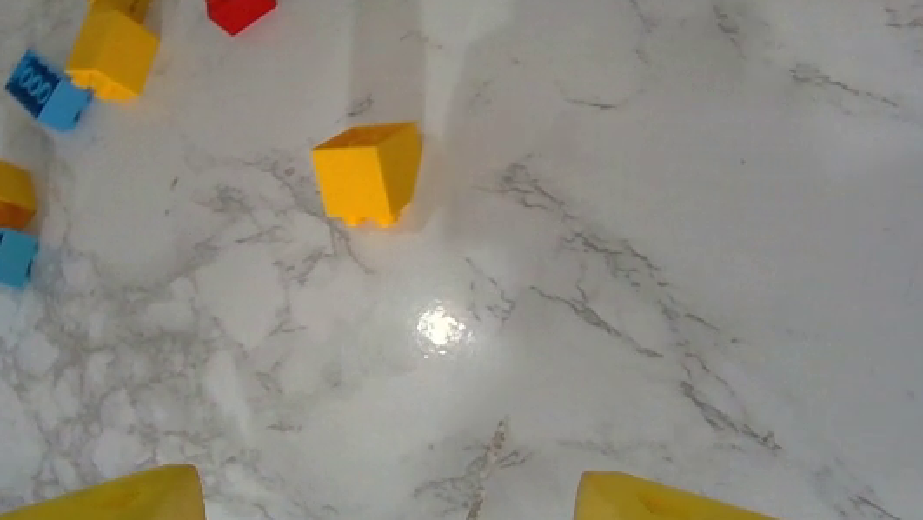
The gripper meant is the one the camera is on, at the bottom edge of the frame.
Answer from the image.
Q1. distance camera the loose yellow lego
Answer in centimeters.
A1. 25.6 centimetres

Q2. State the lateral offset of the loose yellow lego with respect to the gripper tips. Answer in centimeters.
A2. Left 0.9 centimetres

